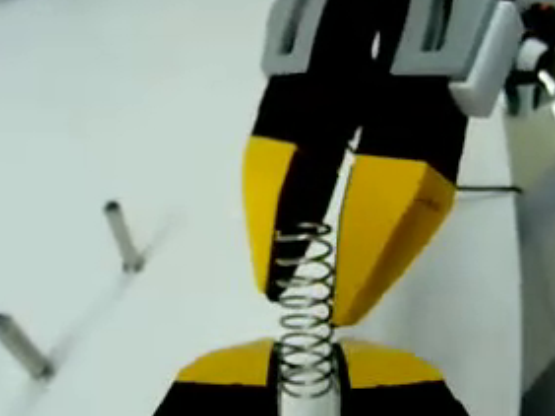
Let me know the depth of the surface at x=83, y=16.
Somewhere near 71.3 centimeters.
Determine whether the surface at x=355, y=328 is positioned at a distance of less than 10 centimeters from the camera.
No
i need the depth for the surface at x=221, y=340
Depth: 24.4 centimeters.
Estimate the distance between the camera and the surface at x=20, y=200.
The camera is 32.8 centimeters from the surface at x=20, y=200.
Next: the surface at x=22, y=277 or the surface at x=209, y=162, which is closer to the camera?
The surface at x=22, y=277, by the look of it.
